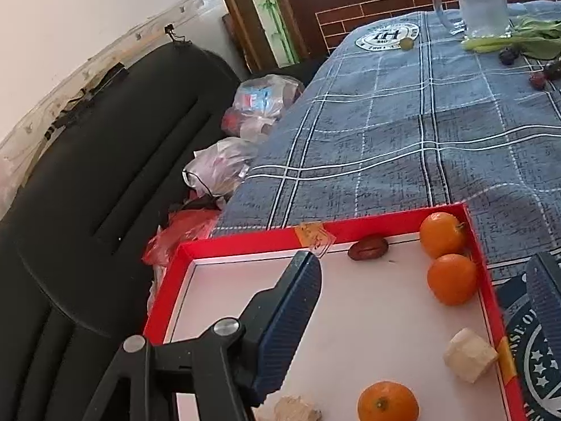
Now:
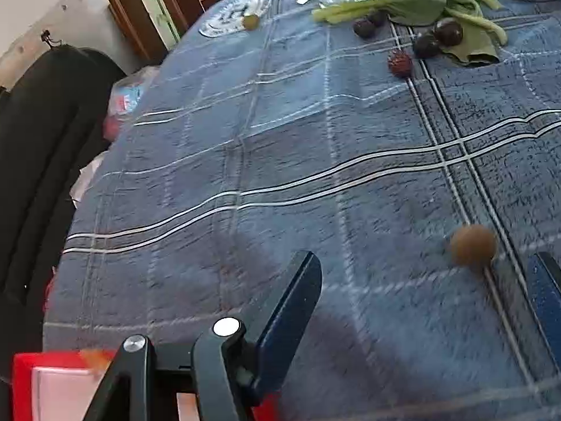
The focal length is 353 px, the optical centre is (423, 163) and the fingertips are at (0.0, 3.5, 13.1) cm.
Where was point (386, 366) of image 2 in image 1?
[553, 221]
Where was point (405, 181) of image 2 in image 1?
[551, 140]
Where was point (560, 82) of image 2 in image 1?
out of view
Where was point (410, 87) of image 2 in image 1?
[547, 94]
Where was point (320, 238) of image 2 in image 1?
[501, 166]
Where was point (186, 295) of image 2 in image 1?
[396, 199]
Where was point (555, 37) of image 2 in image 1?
out of view
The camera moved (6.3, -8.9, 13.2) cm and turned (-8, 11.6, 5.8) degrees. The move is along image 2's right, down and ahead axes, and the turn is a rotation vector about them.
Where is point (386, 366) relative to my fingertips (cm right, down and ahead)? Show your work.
Match in image 1: (553, 221)
Lens distortion: too large to triangulate
Depth by eye ≈ 13.6 cm
Right of the camera ≈ -1.6 cm
Down from the camera ≈ 8.9 cm
From the fingertips = (right, down, depth) − fingertips = (-1.6, 8.9, 13.6) − (0.0, 3.5, 13.1) = (-1.6, 5.4, 0.5) cm
Between the fingers? no
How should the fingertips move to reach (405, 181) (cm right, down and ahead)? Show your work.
Match in image 1: (551, 140)
Lens distortion: small
Without the rotation = (551, 140) rotated by (8, -11.6, -5.8) degrees = (471, 83)
Shift in y = 83 − 181 = -98 px
Pixels from centre = 83 − 163 = -80 px
Depth = (focal length × move down − pixels from centre × move ahead) ÷ shift = (353 × (-8.9) − (-80) × 13.2) ÷ (-98) = (-3141.7 − (-1056)) ÷ (-98) = -2085.7 ÷ (-98) = 21.3 cm
Right of the camera = (x − centre x) × depth ÷ focal length = (405 − 423) × 21.3 ÷ 353 = -1.1 cm
Down from the camera = (y − centre y) × depth ÷ focal length = (181 − 163) × 21.3 ÷ 353 = 1.1 cm
From the fingertips = (right, down, depth) − fingertips = (-1.1, 1.1, 21.3) − (0.0, 3.5, 13.1) = (-1.1, -2.4, 8.2) cm
Between the fingers? no
